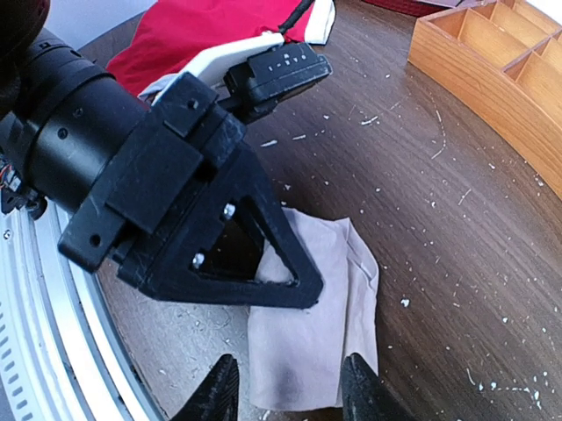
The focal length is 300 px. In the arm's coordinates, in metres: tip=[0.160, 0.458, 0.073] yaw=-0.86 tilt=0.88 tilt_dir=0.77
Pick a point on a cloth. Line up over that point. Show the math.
Cloth: at (299, 346)
Spot straight below the gripper: (295, 363)
Error right in the image ≈ 0.002 m
Error up in the image ≈ 0.008 m
Image right, in the arm's axes = (cos(yaw), sin(yaw)) = (cos(-0.86), sin(-0.86)) = (0.652, -0.758)
Image up, in the arm's axes = (-sin(yaw), cos(yaw)) = (0.758, 0.652)
Move = error right × image right + error up × image up = 0.002 × (0.652, -0.758) + 0.008 × (0.758, 0.652) = (0.007, 0.004) m
Target = tip + move = (0.160, 0.458) + (0.007, 0.004) = (0.167, 0.462) m
Length of the move = √(0.007² + 0.004²) = 0.008 m
Lined up before the move (within 0.02 m)? 0.008 < 0.02, so yes
